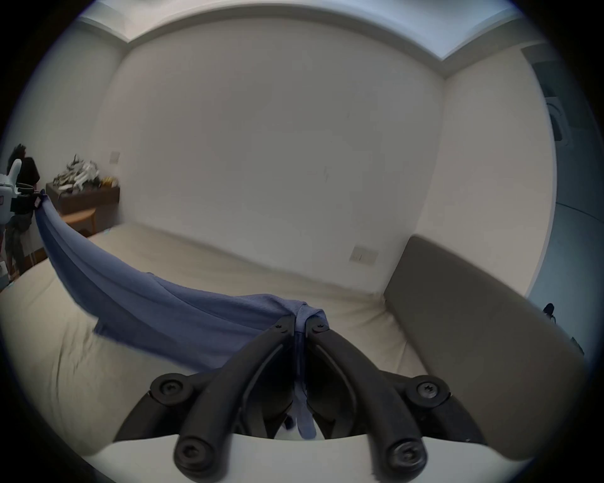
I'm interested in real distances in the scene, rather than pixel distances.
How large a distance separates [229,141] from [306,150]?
0.461 meters

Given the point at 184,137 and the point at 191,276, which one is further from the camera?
the point at 184,137

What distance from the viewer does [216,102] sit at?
2.643 ft

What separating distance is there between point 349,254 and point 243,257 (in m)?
0.663

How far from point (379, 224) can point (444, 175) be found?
1.784 ft

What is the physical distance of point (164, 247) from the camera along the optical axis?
86.2 centimetres

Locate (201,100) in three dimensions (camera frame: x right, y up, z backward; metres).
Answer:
(-0.648, 0.916, -0.791)

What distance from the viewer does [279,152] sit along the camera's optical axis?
91.8 centimetres

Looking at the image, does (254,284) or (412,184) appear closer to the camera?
(254,284)

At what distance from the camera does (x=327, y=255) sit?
109.0 cm

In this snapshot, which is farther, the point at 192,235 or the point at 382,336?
the point at 192,235

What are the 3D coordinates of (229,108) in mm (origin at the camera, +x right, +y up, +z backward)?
(-441, 807, -824)

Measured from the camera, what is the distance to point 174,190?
963 mm

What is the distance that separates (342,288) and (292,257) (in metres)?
0.384

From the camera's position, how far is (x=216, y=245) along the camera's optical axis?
1072 mm

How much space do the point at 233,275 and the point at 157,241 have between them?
0.588 metres

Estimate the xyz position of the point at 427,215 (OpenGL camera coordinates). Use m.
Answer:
(0.794, 0.168, -0.942)

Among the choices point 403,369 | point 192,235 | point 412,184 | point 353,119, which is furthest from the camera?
point 192,235

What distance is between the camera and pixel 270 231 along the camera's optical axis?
1.047m

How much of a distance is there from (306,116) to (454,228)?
39.72 inches

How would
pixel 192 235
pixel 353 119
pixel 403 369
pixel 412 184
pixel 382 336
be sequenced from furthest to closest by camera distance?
pixel 192 235
pixel 412 184
pixel 353 119
pixel 382 336
pixel 403 369

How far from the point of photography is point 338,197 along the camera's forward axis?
38.95 inches

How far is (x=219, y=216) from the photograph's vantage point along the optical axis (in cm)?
101.9
